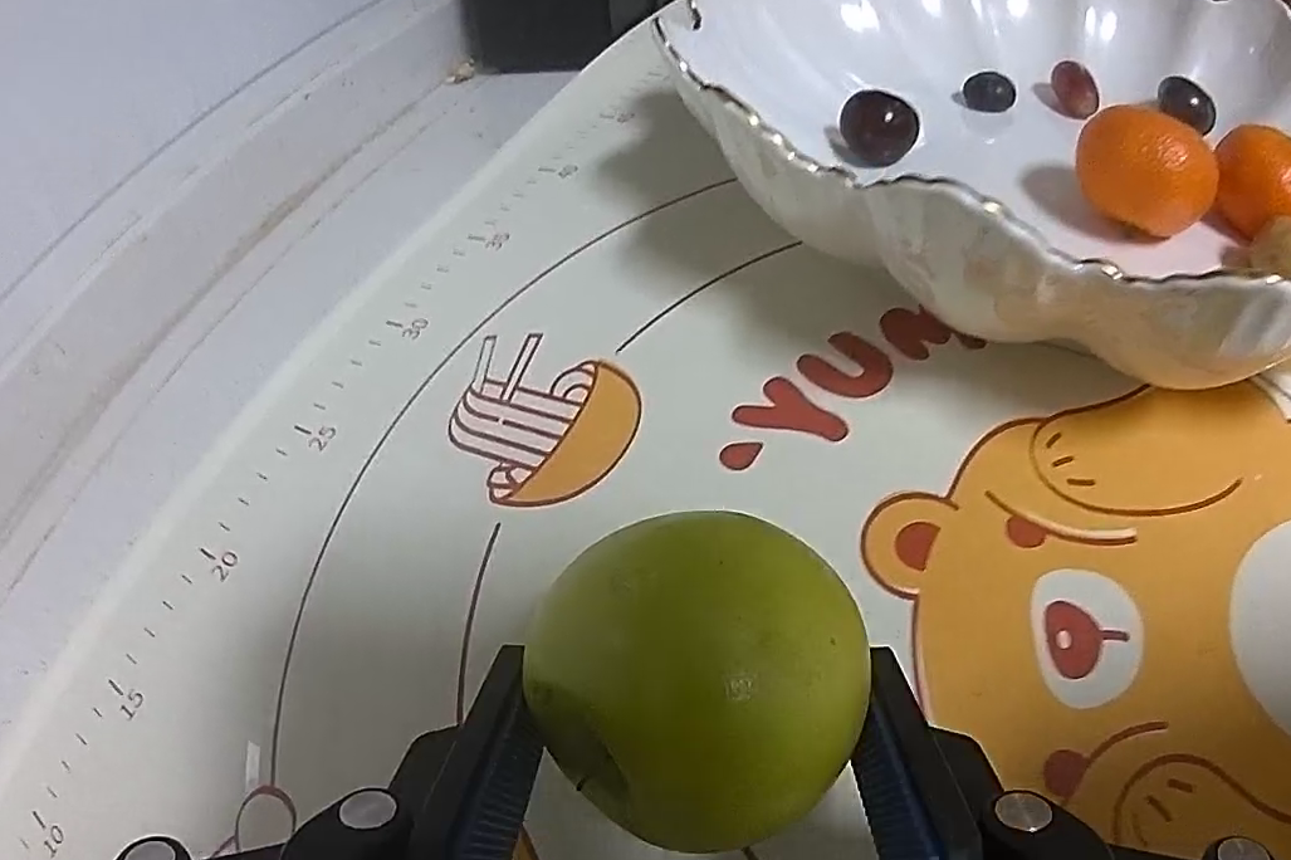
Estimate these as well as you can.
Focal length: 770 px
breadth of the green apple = 0.04m.
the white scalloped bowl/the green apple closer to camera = The green apple.
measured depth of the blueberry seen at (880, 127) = 0.24m.
